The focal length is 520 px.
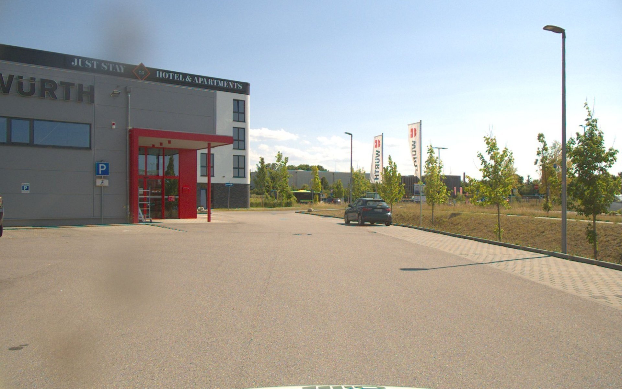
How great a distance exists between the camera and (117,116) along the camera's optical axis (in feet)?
82.4

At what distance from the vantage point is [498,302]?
24.6 feet

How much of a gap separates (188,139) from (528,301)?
2165 cm

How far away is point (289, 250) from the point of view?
14577 millimetres

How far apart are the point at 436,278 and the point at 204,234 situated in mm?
11998

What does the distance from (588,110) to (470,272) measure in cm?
1215

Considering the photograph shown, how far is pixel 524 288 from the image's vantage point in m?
8.71

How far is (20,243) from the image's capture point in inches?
618

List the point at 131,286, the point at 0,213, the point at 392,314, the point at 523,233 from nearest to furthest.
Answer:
1. the point at 392,314
2. the point at 131,286
3. the point at 0,213
4. the point at 523,233

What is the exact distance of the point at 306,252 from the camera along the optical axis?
1421 centimetres

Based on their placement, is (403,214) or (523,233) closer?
(523,233)

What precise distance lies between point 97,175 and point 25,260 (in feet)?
43.0

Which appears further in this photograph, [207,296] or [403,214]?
[403,214]

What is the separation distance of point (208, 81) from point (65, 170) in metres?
38.3

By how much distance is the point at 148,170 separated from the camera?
30091mm

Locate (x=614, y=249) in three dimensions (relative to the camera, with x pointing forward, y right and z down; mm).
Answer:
(21612, 12329, 2280)

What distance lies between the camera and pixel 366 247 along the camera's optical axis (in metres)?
15.4

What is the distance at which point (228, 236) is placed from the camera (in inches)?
757

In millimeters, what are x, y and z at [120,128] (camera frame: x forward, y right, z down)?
(25224, -9404, -2893)

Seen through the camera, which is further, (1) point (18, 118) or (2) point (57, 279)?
(1) point (18, 118)

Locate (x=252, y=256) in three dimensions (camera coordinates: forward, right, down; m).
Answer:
(12.96, -1.57, 1.54)

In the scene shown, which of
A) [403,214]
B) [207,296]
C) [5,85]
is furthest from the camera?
[403,214]

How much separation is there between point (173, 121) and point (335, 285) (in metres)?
20.1
